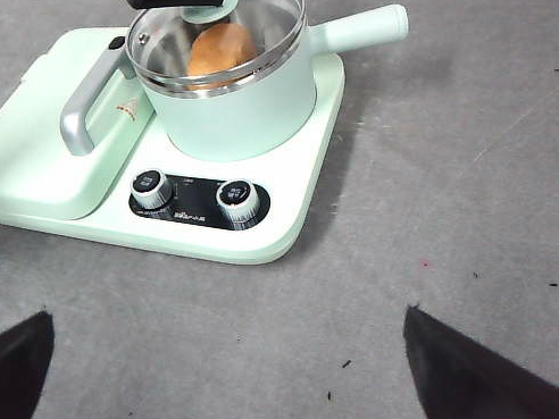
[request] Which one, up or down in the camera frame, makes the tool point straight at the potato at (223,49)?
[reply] Up
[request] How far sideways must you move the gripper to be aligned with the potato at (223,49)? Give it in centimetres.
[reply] Left by 0.5 centimetres
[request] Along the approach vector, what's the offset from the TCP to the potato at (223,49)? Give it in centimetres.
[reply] 35.0 centimetres
